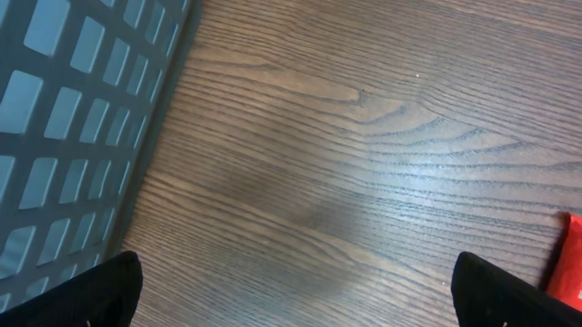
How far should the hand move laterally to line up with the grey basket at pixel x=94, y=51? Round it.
Left: 10 cm
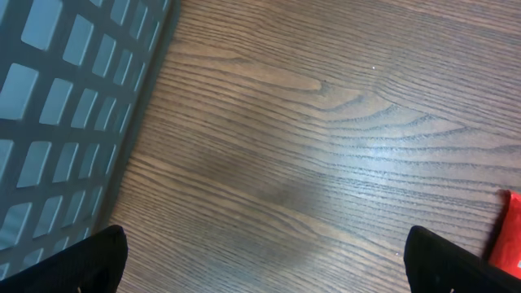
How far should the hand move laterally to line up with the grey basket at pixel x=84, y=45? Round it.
Left: 10 cm
